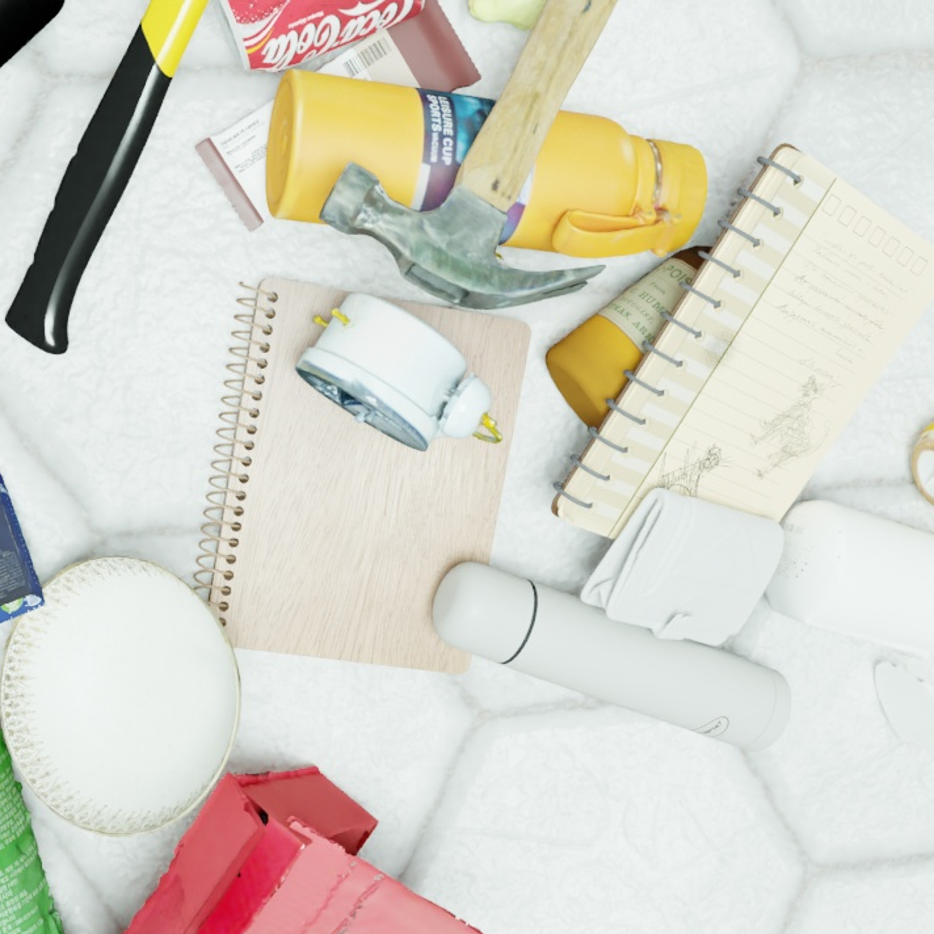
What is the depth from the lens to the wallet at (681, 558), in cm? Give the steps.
Edges: (613, 541), (762, 596)
Physical span across the view: about 8.9 cm
Span in the image = sqrt((762 - 613)^2 + (596 - 541)^2) = 159 px
Focal length: about 1200 px
Depth = focal length * physical span / span in the image = 1200 * 8.9 / 159 = 67.2 cm
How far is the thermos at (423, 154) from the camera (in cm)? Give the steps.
Edges: (267, 143), (706, 199)
Physical span across the view: about 23.7 cm
Span in the image = sqrt((706 - 267)^2 + (199 - 143)^2) = 443 px
Depth = focal length * physical span / span in the image = 1200 * 23.7 / 443 = 64.2 cm
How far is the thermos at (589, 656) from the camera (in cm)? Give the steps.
Edges: (435, 593), (786, 722)
Physical span across the view: about 21.9 cm
Span in the image = sqrt((786 - 435)^2 + (722 - 593)^2) = 374 px
Depth = focal length * physical span / span in the image = 1200 * 21.9 / 374 = 70.3 cm
